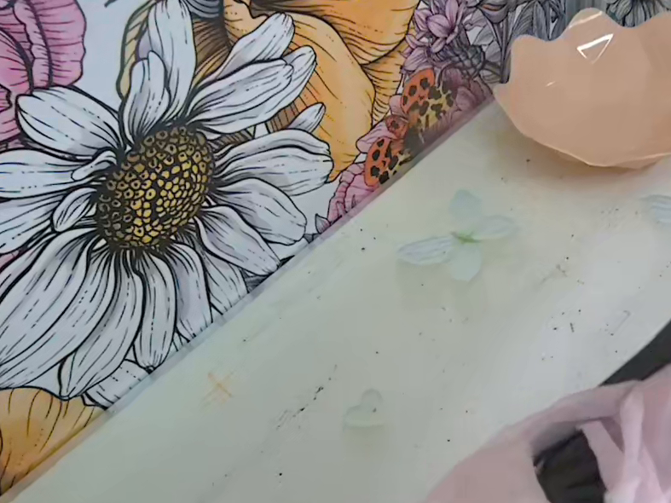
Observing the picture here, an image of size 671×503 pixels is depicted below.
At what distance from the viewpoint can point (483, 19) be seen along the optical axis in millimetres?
655

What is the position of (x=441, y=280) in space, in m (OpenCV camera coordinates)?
(0.100, 0.026, 0.532)

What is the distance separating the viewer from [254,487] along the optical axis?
46.3 centimetres

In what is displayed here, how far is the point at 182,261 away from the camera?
0.560 metres

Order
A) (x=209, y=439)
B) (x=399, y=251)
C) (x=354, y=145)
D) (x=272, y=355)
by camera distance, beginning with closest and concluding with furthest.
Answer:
1. (x=209, y=439)
2. (x=272, y=355)
3. (x=399, y=251)
4. (x=354, y=145)

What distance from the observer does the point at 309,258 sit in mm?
602

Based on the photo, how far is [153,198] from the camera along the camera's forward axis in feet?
1.701

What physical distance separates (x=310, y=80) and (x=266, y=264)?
176 mm

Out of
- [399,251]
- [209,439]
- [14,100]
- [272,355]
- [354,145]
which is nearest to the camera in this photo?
[14,100]

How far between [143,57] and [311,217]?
215mm

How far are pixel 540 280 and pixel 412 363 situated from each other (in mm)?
137

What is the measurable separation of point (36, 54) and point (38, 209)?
9.9 centimetres

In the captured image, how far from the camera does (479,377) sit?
45.7 centimetres

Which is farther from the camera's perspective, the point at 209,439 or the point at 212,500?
the point at 209,439

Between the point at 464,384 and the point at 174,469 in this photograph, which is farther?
the point at 174,469

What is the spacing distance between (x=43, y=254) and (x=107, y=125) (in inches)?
3.91

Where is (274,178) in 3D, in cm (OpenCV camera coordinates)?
(-5.0, -6.3, 57.9)

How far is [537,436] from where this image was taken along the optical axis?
0.116 meters

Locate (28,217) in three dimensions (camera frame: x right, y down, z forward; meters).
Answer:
(-0.202, -0.020, 0.473)

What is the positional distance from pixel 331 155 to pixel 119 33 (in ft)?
0.696

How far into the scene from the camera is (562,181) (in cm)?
56.7

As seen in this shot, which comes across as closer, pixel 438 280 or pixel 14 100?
pixel 14 100

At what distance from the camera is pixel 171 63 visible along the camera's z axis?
18.99 inches
